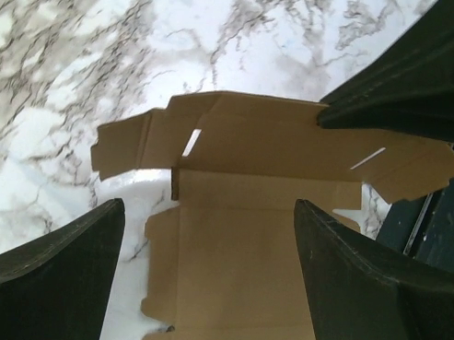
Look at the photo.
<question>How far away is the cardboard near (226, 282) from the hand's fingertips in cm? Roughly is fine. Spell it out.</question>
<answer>twelve centimetres</answer>
